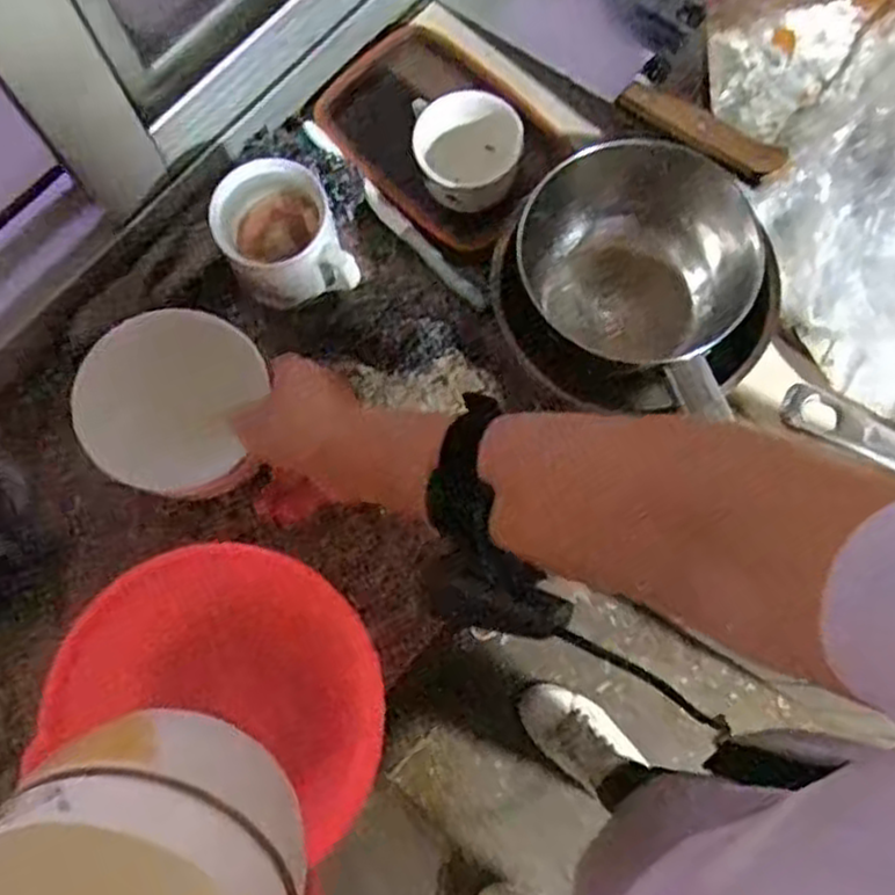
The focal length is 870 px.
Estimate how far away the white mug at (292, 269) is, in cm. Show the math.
Edges: (246, 162), (308, 302)
True size ≈ 10.0 cm
Apparent size = √((308 − 246)² + (302 − 162)²) = 153 px
Distance = focal length × true size ÷ apparent size = 870 × 10.0 ÷ 153 = 56.9 cm
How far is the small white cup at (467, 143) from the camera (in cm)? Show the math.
Edges: (467, 89), (467, 213)
True size ≈ 8.4 cm
Apparent size = 213 − 89 = 124 px
Distance = focal length × true size ÷ apparent size = 870 × 8.4 ÷ 124 = 58.9 cm
